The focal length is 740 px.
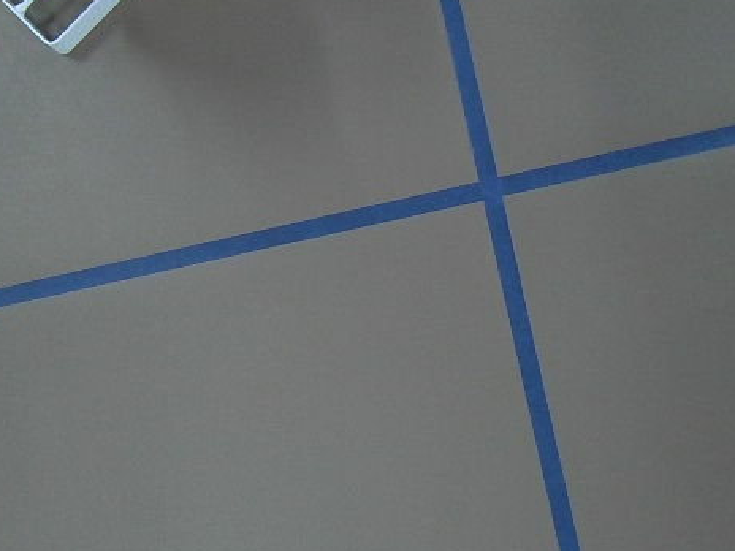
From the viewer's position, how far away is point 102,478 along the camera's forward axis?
378mm

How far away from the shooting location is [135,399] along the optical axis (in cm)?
37.9

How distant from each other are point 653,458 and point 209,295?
0.236m

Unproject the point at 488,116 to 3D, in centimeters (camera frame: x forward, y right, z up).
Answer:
(37.0, 6.0, 7.9)

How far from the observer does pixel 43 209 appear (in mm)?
388

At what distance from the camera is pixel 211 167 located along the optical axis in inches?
15.02

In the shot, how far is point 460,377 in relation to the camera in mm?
365

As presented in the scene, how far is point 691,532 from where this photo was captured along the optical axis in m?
0.351

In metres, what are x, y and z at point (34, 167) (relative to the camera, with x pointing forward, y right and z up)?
(0.390, -0.173, 0.056)

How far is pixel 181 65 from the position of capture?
38.5 centimetres

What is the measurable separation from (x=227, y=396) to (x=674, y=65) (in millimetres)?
277

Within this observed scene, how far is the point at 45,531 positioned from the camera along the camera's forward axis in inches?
14.95

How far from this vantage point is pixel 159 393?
0.378m

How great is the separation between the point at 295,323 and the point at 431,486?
0.350 feet

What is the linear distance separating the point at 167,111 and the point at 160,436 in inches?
6.56

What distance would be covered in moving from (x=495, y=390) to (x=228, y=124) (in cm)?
19.1

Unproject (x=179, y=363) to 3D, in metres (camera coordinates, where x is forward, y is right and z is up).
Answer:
(0.378, -0.096, -0.045)

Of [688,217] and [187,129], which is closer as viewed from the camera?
[688,217]

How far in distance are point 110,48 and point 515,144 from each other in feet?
0.702

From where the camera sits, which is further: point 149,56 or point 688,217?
point 149,56
